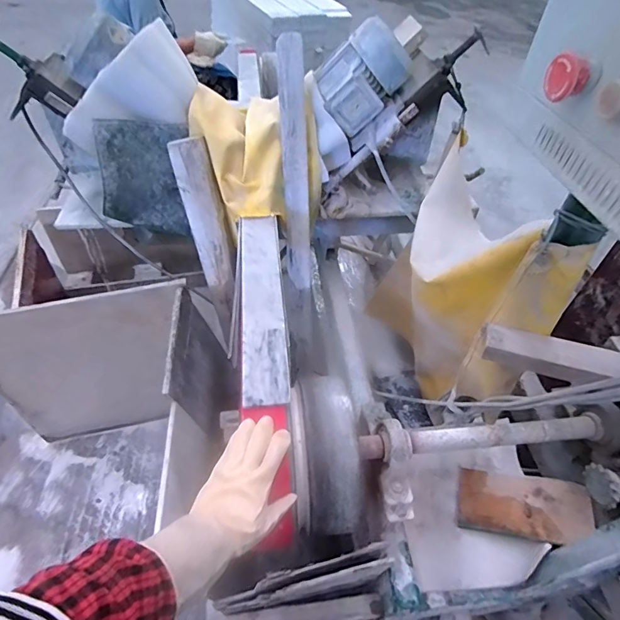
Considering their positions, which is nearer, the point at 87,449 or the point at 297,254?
the point at 297,254

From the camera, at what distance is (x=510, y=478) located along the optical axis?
89.4cm

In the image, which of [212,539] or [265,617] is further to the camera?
[265,617]

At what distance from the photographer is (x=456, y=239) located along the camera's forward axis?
3.308ft

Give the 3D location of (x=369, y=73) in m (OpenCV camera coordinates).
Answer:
(0.130, -0.519, 0.910)

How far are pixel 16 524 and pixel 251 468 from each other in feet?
3.47

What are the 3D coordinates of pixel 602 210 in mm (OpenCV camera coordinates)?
(259, -88, 368)

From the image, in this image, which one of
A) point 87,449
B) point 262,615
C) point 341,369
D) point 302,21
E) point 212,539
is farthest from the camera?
point 302,21

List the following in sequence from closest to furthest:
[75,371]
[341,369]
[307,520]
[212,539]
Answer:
[212,539]
[307,520]
[341,369]
[75,371]

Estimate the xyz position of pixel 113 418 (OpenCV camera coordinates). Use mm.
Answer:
(-639, 353, 1350)

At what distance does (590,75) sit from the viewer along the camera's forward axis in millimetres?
364

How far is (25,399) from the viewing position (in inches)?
45.31

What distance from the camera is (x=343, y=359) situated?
41.60 inches

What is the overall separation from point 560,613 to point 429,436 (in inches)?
30.98

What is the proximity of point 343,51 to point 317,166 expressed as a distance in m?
0.25

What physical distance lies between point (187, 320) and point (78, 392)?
488mm

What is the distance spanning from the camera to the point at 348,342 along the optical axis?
1.10m

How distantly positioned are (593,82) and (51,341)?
1.19 m

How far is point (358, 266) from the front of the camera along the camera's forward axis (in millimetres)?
2025

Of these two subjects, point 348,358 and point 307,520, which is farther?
point 348,358

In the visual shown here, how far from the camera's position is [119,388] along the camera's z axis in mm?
1284

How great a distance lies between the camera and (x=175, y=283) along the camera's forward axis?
1.03 m

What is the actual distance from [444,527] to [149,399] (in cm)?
95.9
